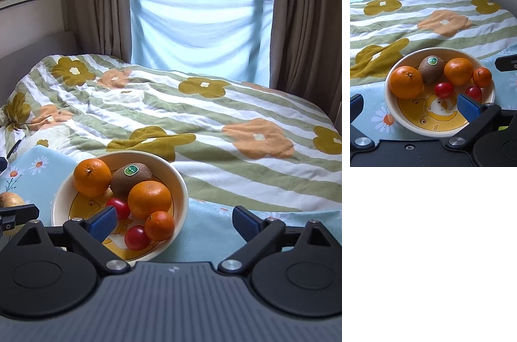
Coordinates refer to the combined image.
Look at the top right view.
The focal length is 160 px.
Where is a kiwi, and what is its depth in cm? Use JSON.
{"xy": [431, 69], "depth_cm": 29.7}
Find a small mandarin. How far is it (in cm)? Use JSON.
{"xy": [482, 74], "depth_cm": 25.7}
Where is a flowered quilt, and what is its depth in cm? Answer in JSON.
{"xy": [369, 31], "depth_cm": 84.7}
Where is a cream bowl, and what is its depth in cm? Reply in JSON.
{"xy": [389, 97], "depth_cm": 26.7}
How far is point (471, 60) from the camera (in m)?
0.312
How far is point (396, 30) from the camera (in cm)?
81.3
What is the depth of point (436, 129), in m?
0.240
